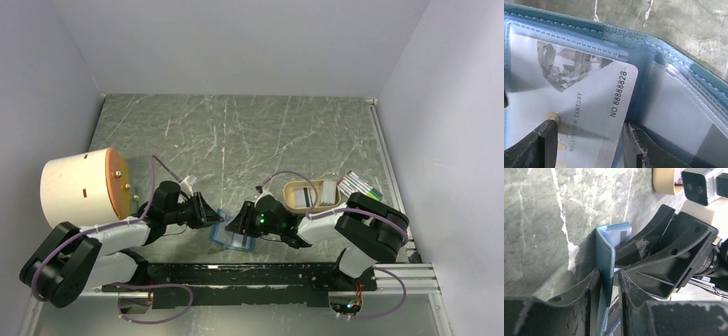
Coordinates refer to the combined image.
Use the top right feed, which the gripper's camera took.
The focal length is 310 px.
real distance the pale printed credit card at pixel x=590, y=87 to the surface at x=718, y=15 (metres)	0.058
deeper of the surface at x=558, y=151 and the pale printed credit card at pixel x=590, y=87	surface at x=558, y=151
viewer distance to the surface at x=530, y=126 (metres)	0.150
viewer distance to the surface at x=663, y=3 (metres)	0.126
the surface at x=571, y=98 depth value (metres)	0.139
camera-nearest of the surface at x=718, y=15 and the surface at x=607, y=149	surface at x=718, y=15
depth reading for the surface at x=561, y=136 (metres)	0.151
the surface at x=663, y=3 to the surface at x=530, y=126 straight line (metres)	0.084
